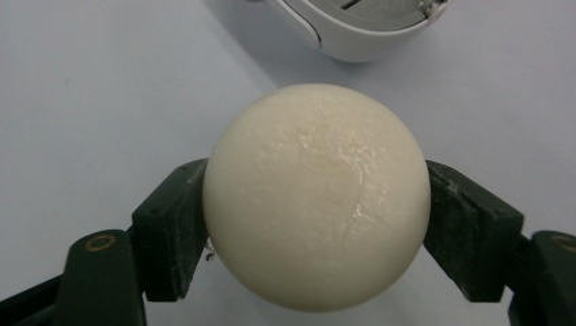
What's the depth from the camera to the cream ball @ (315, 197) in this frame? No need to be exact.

The camera's distance to the cream ball @ (315, 197) comes out to 7 centimeters.

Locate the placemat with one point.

I don't see the placemat anywhere in the frame.

